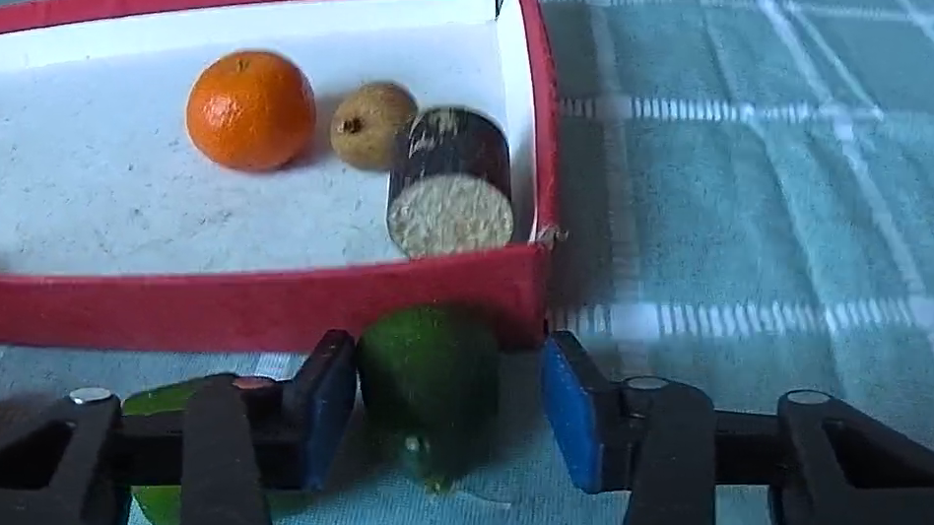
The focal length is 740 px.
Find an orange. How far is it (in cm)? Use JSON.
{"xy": [250, 105], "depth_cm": 22.9}
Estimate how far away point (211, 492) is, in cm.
6.7
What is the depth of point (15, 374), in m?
0.178
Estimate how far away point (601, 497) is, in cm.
14.5
